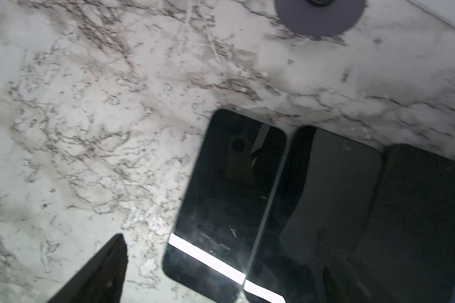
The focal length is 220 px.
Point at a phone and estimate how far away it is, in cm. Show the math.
Position in the image: (214, 237)
Opposite edges: (185, 193), (264, 220)
Span in pixels = sqrt((264 - 185)^2 + (220 - 193)^2) = 83 px
Actual span: about 7.0 cm
Distance from the camera = focal length * actual span / span in pixels = 220 * 7.0 / 83 = 18.6 cm
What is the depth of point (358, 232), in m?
0.171
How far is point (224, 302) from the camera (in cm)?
17.8
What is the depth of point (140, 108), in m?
0.211
